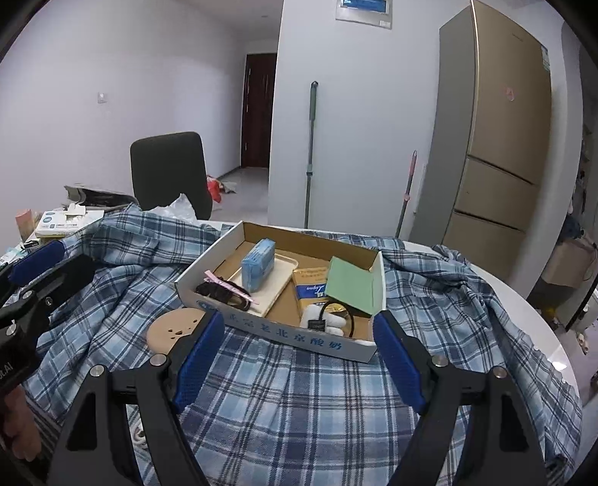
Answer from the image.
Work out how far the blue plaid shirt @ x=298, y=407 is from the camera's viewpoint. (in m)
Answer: 0.175 m
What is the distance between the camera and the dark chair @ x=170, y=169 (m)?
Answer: 0.895 m
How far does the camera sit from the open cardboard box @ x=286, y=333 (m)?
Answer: 0.225 m
